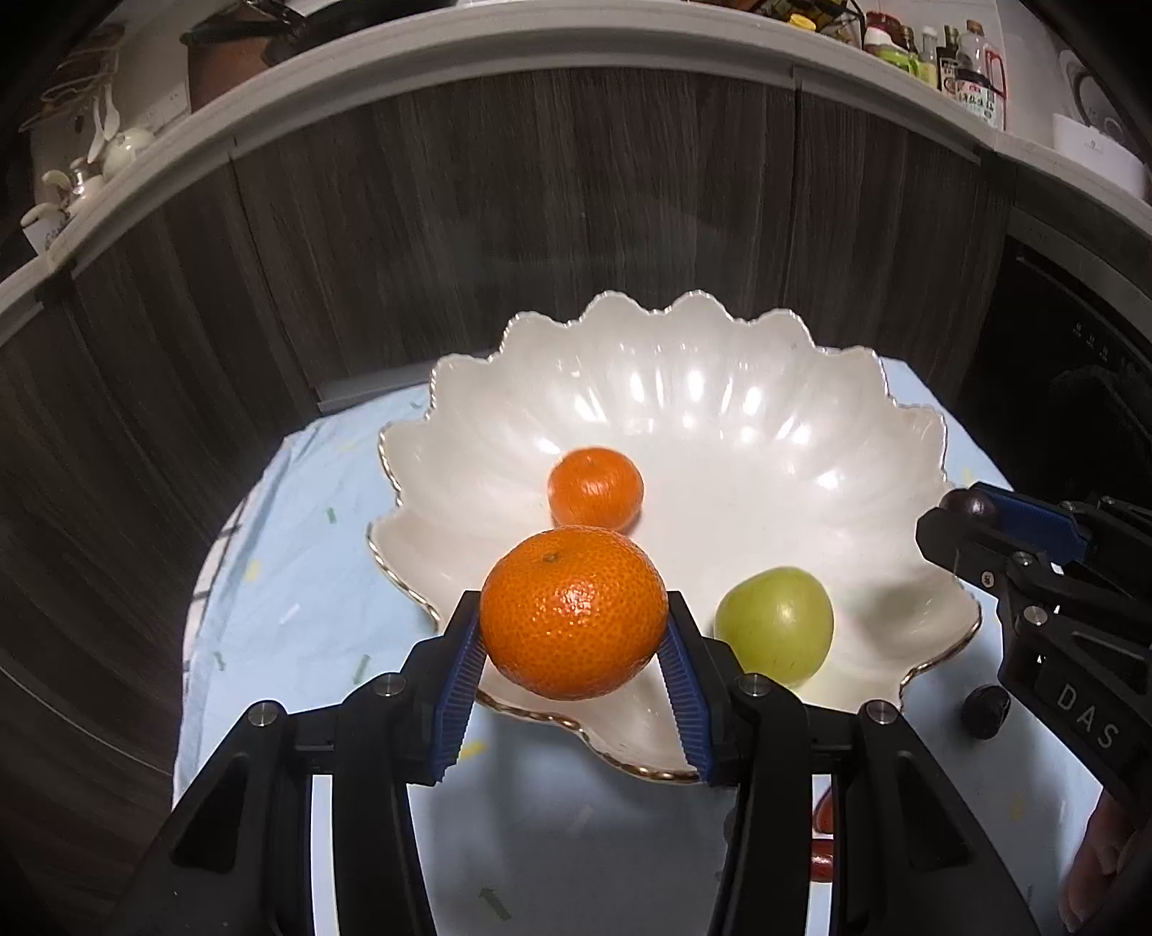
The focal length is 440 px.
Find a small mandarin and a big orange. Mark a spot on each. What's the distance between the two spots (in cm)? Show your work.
Small mandarin: at (594, 485), depth ~ 20.2 cm
Big orange: at (574, 609), depth ~ 9.2 cm
Offset in the image plane ~ 2.9 cm
Depth offset = 20.2 - 9.2 = 11.0 cm
Distance = sqrt(offset in the image plane**2 + depth offset**2) = sqrt(2.9**2 + 11.0**2) = 11.4 cm
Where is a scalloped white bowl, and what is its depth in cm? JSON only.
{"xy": [774, 450], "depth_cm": 25.7}
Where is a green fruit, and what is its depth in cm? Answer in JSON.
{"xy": [774, 618], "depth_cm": 13.9}
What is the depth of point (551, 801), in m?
0.140
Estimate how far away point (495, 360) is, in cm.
25.2
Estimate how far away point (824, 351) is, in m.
0.240
